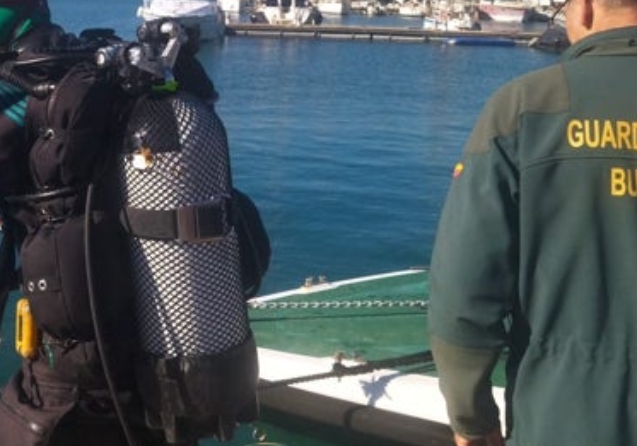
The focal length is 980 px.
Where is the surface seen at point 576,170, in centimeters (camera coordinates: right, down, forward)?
(55, -11, 212)

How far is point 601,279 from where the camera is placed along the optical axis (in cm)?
213

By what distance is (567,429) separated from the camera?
217 cm

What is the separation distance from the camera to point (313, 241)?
1310 cm

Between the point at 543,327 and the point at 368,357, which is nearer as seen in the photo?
the point at 543,327

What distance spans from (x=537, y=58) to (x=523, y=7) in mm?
21261

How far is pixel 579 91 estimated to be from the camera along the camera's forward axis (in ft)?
7.04

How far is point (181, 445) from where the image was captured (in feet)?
8.64

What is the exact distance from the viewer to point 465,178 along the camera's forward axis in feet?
7.26

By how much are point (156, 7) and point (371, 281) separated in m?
43.5

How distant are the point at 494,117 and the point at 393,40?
5332 centimetres

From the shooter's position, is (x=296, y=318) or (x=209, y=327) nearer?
(x=209, y=327)

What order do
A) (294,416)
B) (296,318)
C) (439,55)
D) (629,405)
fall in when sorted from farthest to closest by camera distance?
(439,55) → (296,318) → (294,416) → (629,405)

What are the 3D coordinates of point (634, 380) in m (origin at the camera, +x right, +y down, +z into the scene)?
(0.68, 0.34, 2.13)

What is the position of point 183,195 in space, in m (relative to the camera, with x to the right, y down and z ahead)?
(-0.33, -0.07, 2.40)

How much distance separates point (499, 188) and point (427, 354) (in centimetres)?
199

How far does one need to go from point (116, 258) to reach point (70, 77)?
1.49ft

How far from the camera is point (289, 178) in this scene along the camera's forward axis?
17112 millimetres

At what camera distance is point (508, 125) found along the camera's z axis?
7.10 feet

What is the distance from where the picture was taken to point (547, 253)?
2166 mm

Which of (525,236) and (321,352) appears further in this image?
(321,352)

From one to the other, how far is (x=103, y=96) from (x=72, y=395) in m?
0.76

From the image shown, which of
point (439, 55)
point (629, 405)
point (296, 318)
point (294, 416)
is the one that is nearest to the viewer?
point (629, 405)
